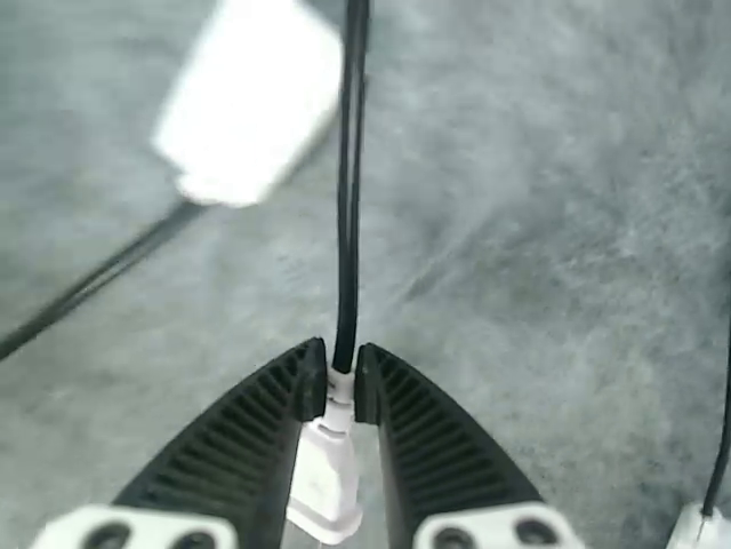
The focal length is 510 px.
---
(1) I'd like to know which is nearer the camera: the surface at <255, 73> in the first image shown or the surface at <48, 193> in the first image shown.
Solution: The surface at <255, 73> in the first image shown is closer.
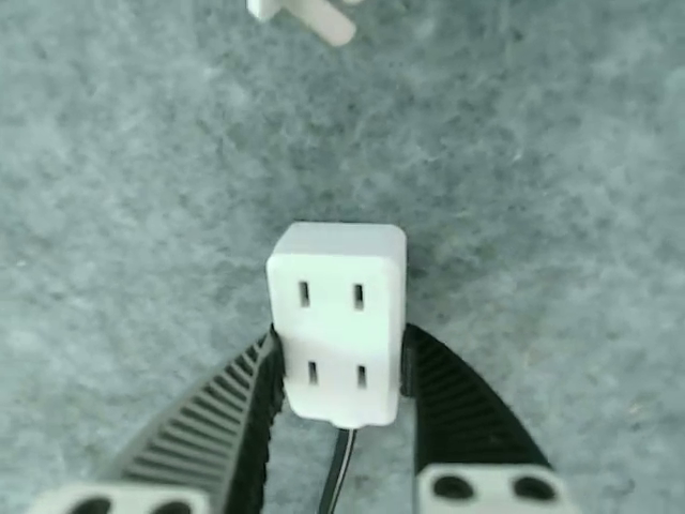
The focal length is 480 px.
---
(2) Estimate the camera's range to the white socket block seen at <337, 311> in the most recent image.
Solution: Looks like 10.7 centimeters.
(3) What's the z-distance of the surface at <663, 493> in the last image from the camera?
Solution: Roughly 16.7 centimeters from the viewpoint.
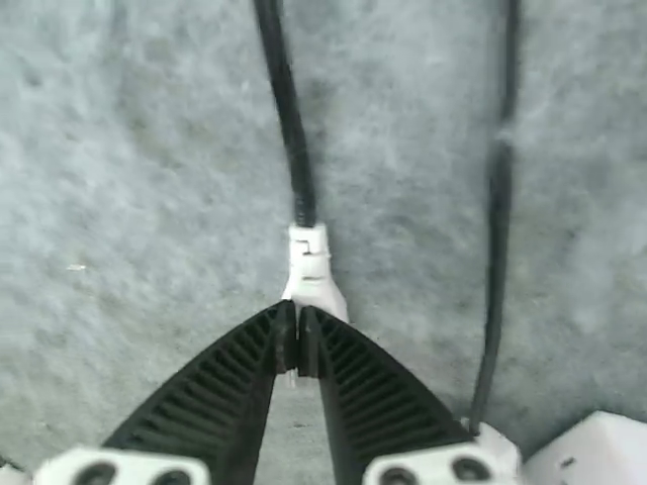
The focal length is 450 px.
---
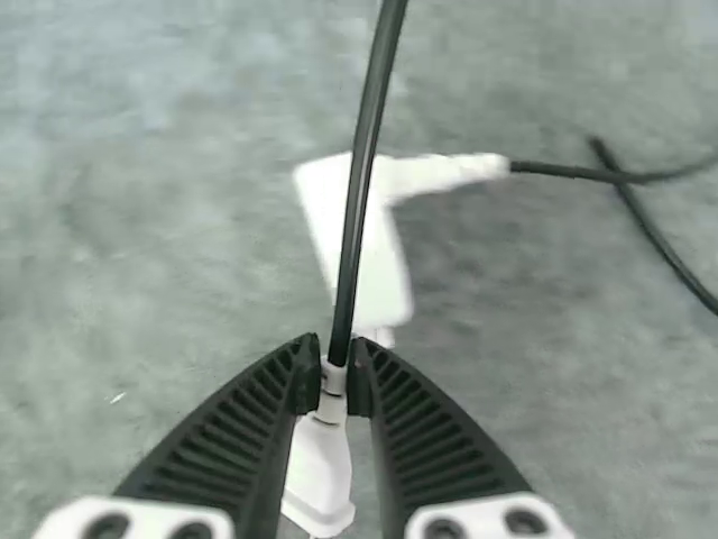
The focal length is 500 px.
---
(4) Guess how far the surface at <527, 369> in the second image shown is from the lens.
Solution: It's 14.2 centimeters away.
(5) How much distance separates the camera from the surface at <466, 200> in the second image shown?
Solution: Close to 11.8 centimeters.
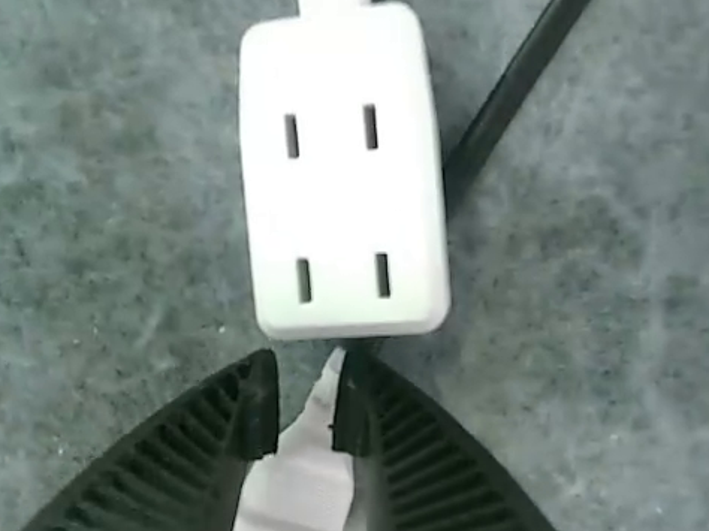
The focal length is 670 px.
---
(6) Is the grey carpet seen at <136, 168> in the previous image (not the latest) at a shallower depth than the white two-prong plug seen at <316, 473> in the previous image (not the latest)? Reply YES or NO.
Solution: NO
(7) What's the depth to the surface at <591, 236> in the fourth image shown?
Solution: Estimated at 17.0 centimeters.
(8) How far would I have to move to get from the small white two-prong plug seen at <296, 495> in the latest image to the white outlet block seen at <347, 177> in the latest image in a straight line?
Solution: That's roughly 6.2 centimeters.
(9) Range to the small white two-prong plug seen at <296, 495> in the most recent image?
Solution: 12.5 centimeters from the camera.
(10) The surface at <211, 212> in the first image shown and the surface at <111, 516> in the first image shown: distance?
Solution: I'd say 9.8 centimeters.
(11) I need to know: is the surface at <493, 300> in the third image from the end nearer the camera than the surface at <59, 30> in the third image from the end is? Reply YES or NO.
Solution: NO
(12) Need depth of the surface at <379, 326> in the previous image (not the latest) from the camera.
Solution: I'd estimate 14.3 centimeters.
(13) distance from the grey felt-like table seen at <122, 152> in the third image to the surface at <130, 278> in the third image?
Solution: Looks like 3.9 centimeters.
